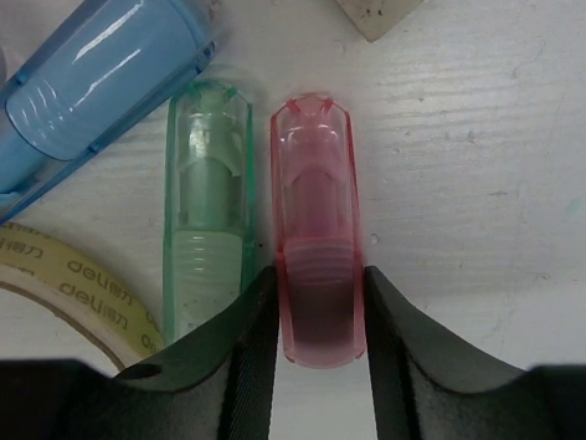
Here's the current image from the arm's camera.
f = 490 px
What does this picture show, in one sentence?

A black two-fingered gripper is positioned around a pink translucent plastic item on a pale surface, with similar green and blue items and a roll of tape nearby.

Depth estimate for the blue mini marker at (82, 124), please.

I'd estimate 11.7 centimeters.

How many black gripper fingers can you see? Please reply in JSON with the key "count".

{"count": 2}

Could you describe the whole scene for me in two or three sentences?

Translucent plastic items in blue, green and pink lie on a whitish, slightly scuffed surface, with part of a tan tape roll printed with "deli" at the lower left. A black gripper reaches in from the bottom, with its fingers on either side of the pink item. The corner of a pale object also shows at the top edge.

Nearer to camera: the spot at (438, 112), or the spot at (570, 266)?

Looks like the spot at (438, 112).

